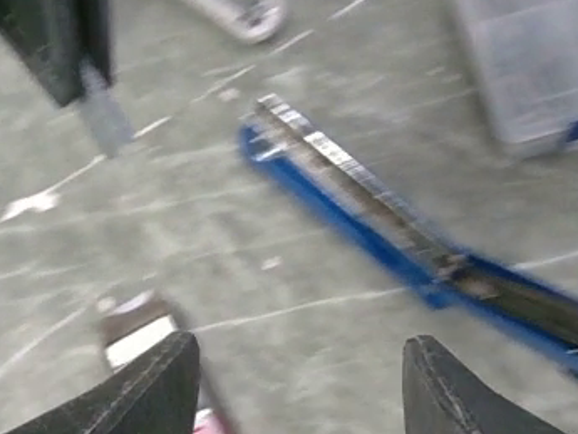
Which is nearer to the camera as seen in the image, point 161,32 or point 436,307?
point 436,307

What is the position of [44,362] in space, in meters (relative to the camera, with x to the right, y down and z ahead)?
(-0.132, 0.079, 0.397)

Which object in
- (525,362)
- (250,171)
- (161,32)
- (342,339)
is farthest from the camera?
(161,32)

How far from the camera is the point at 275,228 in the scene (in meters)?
0.400

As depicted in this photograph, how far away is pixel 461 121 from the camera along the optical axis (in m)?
0.402

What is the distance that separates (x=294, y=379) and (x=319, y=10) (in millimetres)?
226

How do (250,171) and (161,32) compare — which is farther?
(161,32)

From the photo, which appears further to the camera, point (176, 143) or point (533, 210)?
point (176, 143)

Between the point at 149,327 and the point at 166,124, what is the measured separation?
0.417 feet

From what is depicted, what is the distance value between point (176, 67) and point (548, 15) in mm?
219

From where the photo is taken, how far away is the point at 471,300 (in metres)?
0.319

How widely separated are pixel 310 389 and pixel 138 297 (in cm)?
10.5

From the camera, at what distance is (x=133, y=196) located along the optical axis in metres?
0.427

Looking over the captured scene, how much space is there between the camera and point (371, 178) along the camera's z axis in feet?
1.313

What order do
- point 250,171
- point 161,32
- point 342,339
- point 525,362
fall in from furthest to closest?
1. point 161,32
2. point 250,171
3. point 342,339
4. point 525,362

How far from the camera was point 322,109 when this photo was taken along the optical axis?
16.68 inches

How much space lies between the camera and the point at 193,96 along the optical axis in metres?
0.445

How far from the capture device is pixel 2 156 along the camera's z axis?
0.457 m

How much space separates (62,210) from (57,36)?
22.3cm

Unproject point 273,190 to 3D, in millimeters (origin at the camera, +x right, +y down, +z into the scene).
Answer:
(-8, -15, 409)

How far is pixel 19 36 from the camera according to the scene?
0.232 metres

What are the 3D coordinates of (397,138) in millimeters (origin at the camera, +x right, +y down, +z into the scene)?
(61, -44, 407)

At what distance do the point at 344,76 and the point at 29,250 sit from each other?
0.684 ft
